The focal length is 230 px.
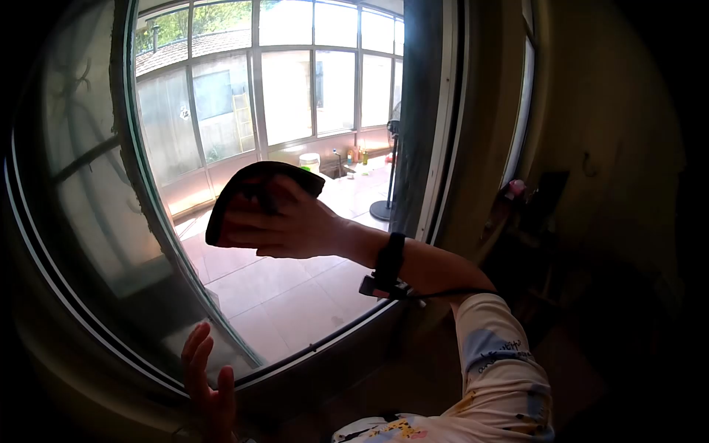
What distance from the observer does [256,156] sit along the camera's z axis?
3.20 meters

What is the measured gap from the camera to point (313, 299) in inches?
66.87

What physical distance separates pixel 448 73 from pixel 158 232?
724mm

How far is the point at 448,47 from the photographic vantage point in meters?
0.38

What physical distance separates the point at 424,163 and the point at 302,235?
46.4 centimetres

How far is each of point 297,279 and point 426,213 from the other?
1457mm

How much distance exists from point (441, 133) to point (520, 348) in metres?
0.50

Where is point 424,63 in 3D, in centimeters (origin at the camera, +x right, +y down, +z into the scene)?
(20.1, -42.0, 46.0)

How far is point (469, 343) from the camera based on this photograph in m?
0.21

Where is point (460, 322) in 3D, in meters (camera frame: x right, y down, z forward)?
(0.148, 0.129, 0.252)

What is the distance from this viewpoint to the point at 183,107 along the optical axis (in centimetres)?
416.5

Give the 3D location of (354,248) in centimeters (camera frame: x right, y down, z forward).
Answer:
(1.0, 3.4, 31.4)

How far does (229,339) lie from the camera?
1.892ft

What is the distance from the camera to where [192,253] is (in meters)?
2.01

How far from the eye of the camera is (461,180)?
1.636ft

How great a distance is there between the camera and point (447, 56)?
1.290 ft
